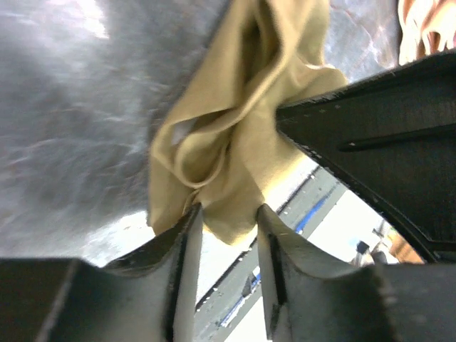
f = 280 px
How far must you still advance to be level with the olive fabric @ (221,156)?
The olive fabric @ (221,156): 1.1 cm.
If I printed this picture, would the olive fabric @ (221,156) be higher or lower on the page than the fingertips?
In the picture, the olive fabric @ (221,156) appears higher than the fingertips.
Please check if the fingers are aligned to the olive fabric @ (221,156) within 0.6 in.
No
